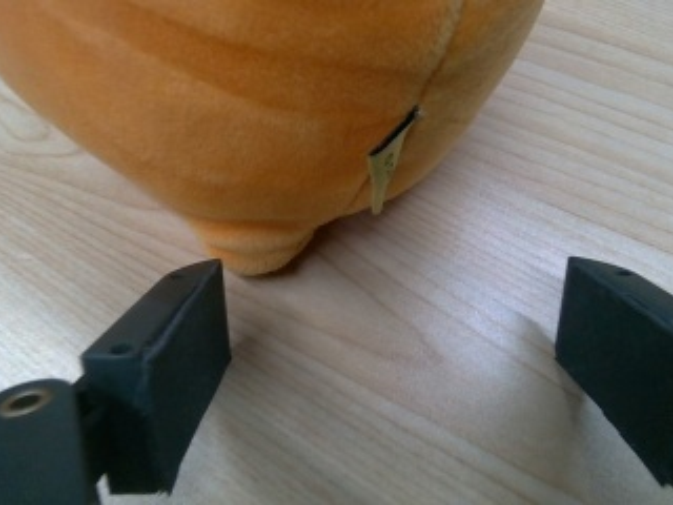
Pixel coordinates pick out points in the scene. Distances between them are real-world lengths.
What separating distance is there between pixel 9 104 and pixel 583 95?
0.181 metres

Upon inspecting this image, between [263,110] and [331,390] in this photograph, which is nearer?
[263,110]

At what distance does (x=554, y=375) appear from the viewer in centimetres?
9.9

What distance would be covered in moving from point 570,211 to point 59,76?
11.7cm

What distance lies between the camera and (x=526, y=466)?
0.296 feet

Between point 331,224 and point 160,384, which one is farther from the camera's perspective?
point 331,224

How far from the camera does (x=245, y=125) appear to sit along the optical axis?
0.227 feet

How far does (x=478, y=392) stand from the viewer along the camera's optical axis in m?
0.098

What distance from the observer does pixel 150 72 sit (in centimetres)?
6.5

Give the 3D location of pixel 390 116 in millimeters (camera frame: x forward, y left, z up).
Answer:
(70, -8, 21)

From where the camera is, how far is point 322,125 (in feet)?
0.229

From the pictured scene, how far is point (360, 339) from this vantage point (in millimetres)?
104

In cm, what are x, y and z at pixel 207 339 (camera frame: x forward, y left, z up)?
(7.8, 2.2, -1.5)

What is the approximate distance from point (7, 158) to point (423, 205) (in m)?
0.120

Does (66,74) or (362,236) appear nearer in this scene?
(66,74)

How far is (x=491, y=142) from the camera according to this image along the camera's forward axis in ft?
0.436

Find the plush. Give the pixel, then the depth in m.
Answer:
[255, 116], 0.068 m

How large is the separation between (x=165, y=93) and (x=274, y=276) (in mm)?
56
